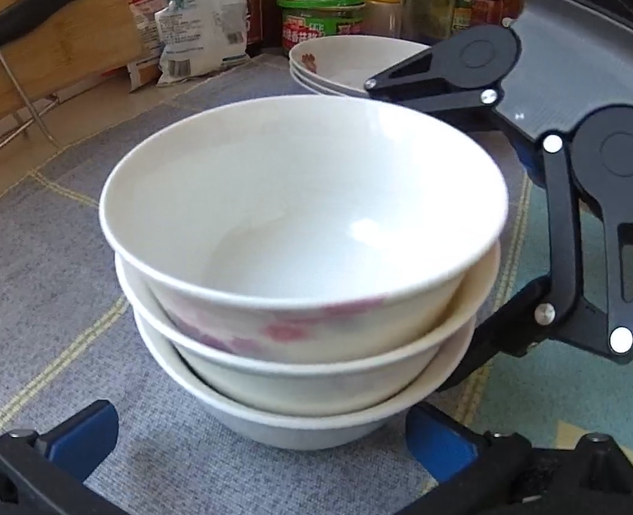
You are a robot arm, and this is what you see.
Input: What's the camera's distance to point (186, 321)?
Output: That's 9.4cm.
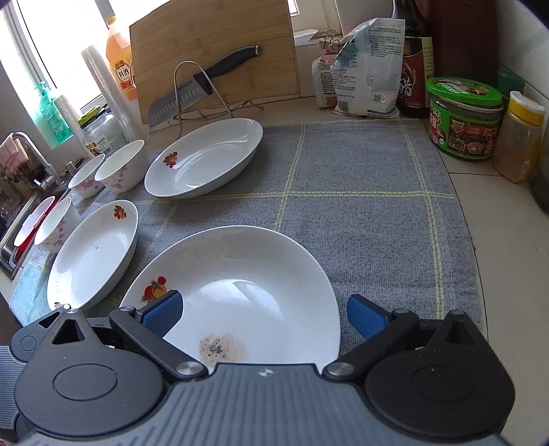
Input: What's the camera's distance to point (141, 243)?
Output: That's 29.5cm.
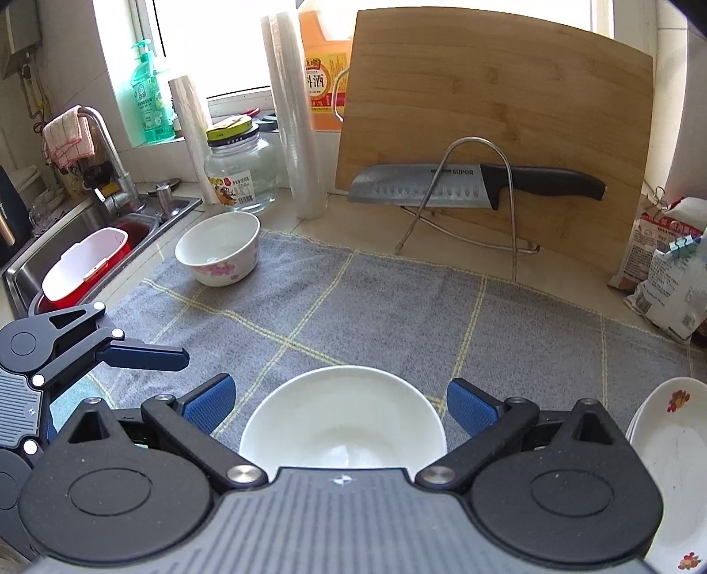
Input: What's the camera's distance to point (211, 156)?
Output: That's 43.4cm.
